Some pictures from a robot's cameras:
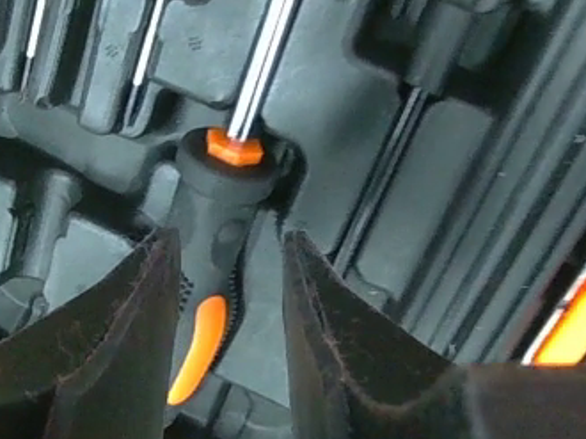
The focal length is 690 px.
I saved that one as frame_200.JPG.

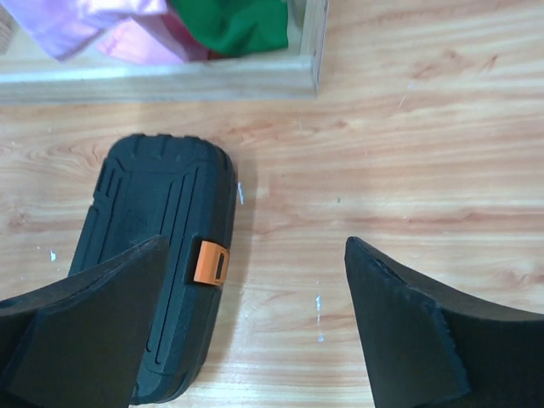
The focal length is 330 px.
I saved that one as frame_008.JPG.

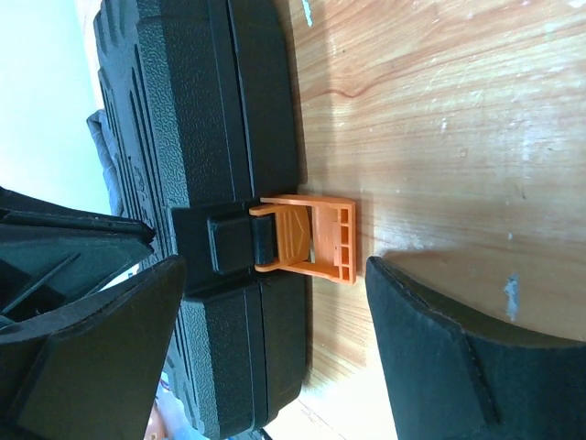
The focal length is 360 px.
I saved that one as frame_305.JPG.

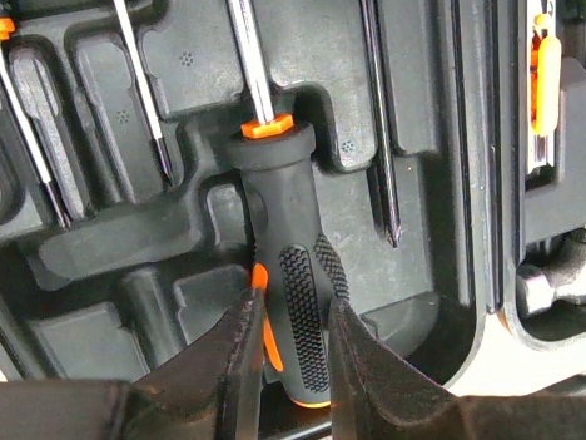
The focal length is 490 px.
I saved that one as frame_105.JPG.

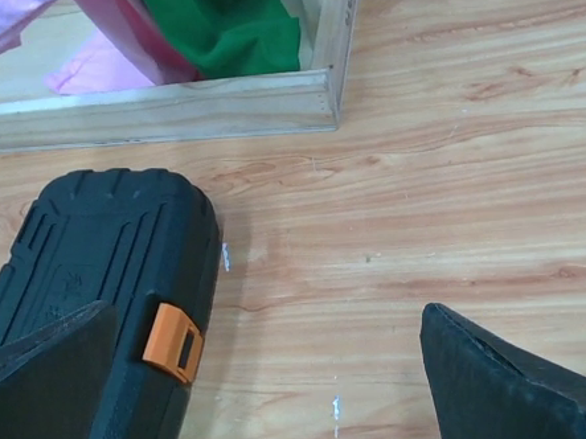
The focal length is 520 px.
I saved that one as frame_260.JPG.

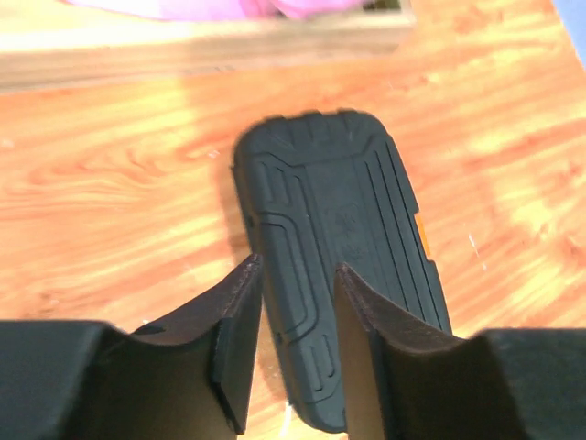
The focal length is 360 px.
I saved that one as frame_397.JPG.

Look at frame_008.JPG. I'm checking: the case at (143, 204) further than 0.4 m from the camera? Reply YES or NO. NO
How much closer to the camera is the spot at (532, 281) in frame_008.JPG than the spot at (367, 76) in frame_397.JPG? 0.115 m
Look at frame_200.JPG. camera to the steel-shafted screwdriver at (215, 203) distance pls about 0.164 m
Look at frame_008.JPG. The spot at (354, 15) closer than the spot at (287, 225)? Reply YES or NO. NO
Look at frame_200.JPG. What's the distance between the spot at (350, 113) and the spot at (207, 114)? about 0.040 m
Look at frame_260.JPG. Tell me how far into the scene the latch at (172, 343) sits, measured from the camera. about 0.304 m
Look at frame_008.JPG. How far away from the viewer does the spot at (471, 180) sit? about 0.314 m
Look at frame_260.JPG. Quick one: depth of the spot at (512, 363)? about 0.097 m
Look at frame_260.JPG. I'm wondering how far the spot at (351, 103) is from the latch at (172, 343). about 0.254 m
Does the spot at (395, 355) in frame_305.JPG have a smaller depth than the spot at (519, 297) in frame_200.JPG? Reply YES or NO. YES
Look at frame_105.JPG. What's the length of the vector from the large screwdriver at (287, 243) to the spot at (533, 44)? about 0.097 m
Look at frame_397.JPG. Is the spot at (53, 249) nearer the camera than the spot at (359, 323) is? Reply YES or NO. NO
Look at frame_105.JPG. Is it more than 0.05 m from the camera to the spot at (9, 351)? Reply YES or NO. YES
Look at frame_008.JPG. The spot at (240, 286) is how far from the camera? about 0.338 m
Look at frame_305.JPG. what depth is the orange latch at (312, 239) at about 0.175 m
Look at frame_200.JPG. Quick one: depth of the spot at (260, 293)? about 0.191 m
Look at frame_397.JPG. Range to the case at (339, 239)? about 0.278 m
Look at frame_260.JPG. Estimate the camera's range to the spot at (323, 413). about 0.306 m
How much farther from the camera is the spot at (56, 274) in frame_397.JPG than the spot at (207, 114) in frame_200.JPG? 0.107 m
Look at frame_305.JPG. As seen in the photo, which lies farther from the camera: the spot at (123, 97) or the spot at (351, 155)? the spot at (123, 97)
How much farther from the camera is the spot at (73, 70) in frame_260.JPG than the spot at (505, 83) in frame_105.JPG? 0.422 m
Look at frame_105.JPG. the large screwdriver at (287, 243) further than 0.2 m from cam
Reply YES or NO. NO
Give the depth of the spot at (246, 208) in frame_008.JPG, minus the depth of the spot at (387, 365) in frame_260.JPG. 0.049 m
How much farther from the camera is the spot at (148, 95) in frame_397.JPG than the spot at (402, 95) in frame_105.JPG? 0.182 m
